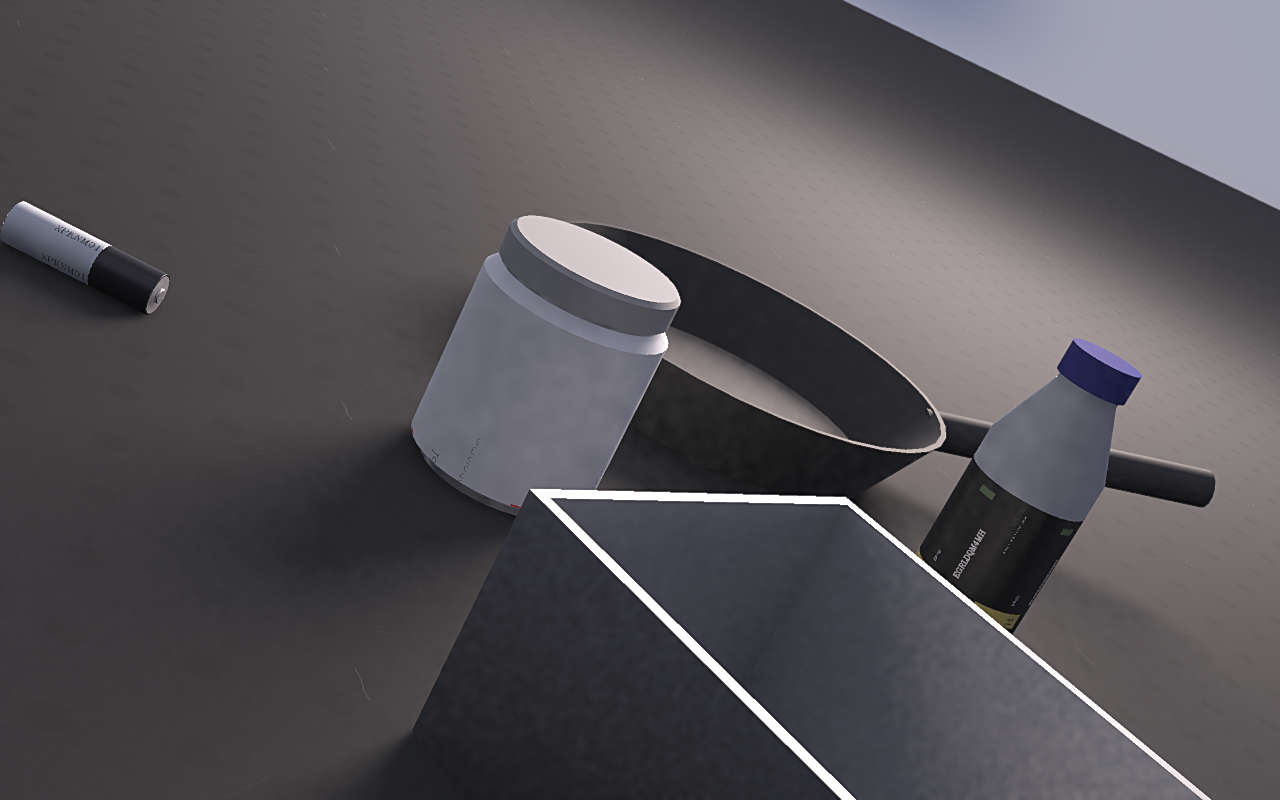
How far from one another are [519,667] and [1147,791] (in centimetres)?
18.9

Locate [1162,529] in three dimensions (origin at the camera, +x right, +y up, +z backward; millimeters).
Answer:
(344, -85, -1045)

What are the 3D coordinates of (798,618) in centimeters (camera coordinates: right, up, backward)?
(5.5, -7.6, -55.3)

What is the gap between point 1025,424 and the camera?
62.6 cm

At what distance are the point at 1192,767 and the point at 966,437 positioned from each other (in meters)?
0.226

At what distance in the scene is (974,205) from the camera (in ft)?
6.826

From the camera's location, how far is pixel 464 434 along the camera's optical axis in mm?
609

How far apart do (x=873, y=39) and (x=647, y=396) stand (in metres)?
3.564

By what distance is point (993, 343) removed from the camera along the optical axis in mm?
1338

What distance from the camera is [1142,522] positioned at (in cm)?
103.8

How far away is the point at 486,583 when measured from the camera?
0.445m

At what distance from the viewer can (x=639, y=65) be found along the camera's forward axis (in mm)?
1850

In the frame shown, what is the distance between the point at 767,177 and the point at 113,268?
1011 millimetres

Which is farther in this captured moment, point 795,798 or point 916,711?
point 916,711

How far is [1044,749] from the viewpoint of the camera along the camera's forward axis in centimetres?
48.7

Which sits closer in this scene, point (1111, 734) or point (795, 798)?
point (795, 798)

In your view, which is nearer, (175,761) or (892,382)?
(175,761)

